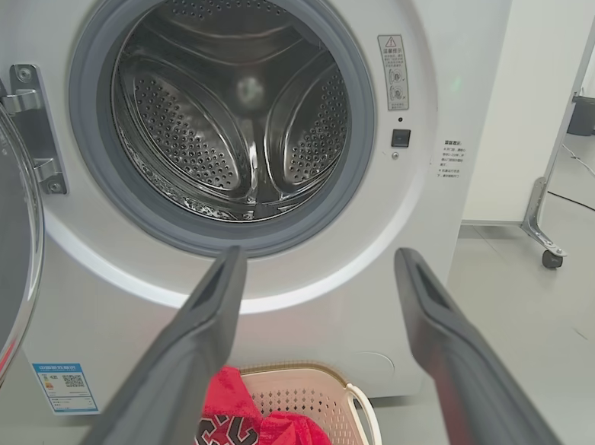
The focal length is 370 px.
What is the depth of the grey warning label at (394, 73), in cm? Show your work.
Actual size ≈ 8.0 cm
Opposite edges: (389, 35), (400, 109)
Size in the image = √((400 - 389)² + (109 - 35)²) = 75 px
Distance = focal length · actual size / size in the image = 370 · 8.0 / 75 = 39.5 cm
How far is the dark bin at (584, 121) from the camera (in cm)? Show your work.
Actual size ≈ 29.9 cm
Opposite edges: (582, 135), (589, 97)
Size in the image = √((589 - 582)² + (135 - 97)²) = 39 px
Distance = focal length · actual size / size in the image = 370 · 29.9 / 39 = 283.7 cm
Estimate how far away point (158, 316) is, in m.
0.489
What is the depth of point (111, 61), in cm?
38.8
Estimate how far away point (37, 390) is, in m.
0.623
